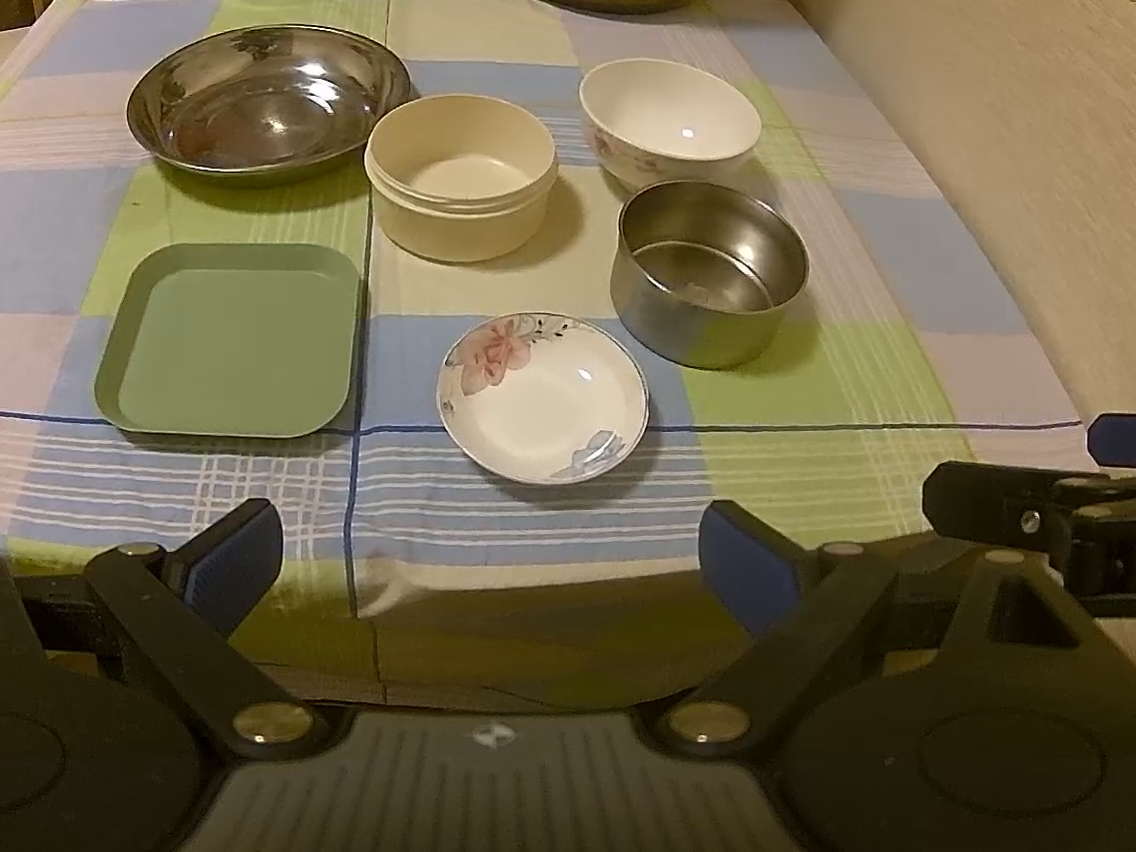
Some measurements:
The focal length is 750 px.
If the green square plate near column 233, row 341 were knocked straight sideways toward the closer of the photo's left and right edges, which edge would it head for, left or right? left
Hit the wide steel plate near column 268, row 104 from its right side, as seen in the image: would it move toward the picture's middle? no
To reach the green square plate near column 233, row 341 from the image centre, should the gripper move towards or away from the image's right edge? away from
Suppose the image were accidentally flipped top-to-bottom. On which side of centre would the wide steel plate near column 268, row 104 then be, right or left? left
